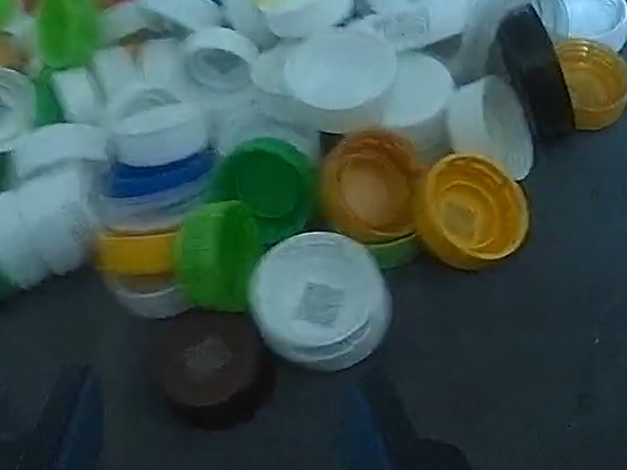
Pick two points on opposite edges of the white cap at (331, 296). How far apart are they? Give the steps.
True size ≈ 3.2 cm
Edge pixels: (263, 338), (377, 268)
Size in the image = √((377 − 263)² + (338 − 268)²) = 134 px
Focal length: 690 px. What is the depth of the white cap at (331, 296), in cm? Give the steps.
Depth = focal length × true size ÷ size in the image = 690 × 3.2 ÷ 134 = 16.5 cm
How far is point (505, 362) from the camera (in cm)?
15.2
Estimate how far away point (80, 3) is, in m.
0.232
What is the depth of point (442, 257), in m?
0.169
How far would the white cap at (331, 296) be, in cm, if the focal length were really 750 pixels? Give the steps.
Depth = focal length × true size ÷ size in the image = 750 × 3.2 ÷ 134 = 17.9 cm
